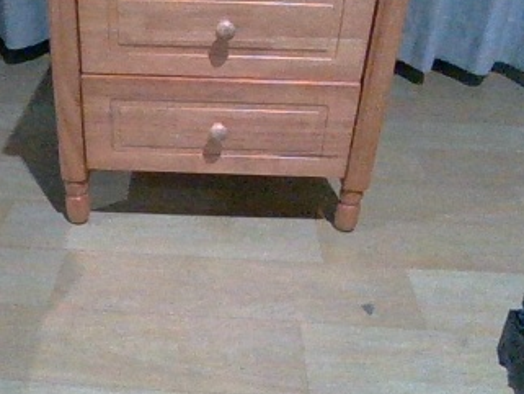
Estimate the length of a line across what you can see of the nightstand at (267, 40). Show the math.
True size ≈ 42.8 cm
Opposite edges: (50, 35), (398, 44)
Size in the image = √((398 − 50)² + (44 − 35)²) = 348 px
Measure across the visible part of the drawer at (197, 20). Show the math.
True size ≈ 35.8 cm
Opposite edges: (79, 17), (371, 25)
Size in the image = √((371 − 79)² + (25 − 17)²) = 292 px
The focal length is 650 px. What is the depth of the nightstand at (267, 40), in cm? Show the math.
Depth = focal length × true size / size in the image = 650 × 42.8 / 348 = 79.9 cm
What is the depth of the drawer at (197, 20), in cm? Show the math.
Depth = focal length × true size / size in the image = 650 × 35.8 / 292 = 79.7 cm
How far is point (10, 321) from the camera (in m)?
0.805
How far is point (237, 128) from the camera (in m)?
0.872
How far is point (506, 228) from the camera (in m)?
0.991
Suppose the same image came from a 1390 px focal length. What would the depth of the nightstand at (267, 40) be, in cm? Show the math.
Depth = focal length × true size / size in the image = 1390 × 42.8 / 348 = 171.0 cm
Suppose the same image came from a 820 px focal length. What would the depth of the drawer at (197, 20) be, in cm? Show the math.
Depth = focal length × true size / size in the image = 820 × 35.8 / 292 = 100.5 cm
